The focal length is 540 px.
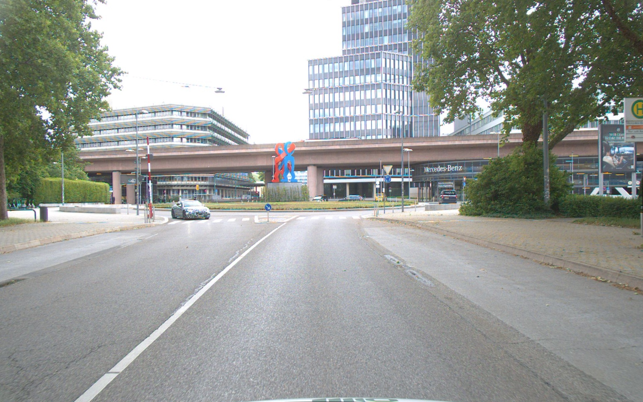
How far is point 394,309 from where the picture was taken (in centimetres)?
759

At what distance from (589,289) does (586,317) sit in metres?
2.10

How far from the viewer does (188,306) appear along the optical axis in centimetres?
774

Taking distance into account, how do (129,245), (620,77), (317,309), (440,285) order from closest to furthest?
(317,309) < (440,285) < (129,245) < (620,77)

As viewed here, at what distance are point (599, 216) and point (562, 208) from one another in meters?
4.85

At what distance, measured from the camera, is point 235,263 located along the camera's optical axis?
1264cm

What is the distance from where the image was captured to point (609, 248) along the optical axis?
1307 cm

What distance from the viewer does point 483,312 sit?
7485 mm

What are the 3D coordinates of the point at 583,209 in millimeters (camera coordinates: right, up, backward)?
(14189, -598, -29838)

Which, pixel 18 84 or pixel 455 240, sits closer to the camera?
pixel 455 240

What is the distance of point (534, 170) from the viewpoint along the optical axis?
32.0 m

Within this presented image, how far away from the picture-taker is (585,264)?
34.9ft

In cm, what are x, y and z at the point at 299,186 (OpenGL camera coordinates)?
(-348, 143, -6937)

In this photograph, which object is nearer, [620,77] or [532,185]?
[620,77]

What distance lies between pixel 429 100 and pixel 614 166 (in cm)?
1702

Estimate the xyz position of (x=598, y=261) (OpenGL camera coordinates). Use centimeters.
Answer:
(539, -121, -1073)

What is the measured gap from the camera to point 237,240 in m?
19.2

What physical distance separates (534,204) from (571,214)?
6.91ft

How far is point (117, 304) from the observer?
801cm

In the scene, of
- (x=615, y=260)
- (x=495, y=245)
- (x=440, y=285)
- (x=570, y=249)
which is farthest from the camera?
(x=495, y=245)

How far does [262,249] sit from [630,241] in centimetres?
1013

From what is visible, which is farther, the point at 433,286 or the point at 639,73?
the point at 639,73

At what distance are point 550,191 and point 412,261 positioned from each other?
69.6 feet
